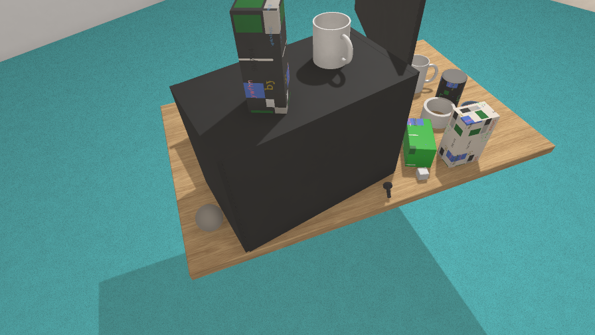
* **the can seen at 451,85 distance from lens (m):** 1.048
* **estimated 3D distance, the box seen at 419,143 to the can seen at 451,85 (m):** 0.256
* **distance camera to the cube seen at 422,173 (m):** 0.922
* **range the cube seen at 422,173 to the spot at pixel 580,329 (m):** 1.147
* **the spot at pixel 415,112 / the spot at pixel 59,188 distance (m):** 2.019
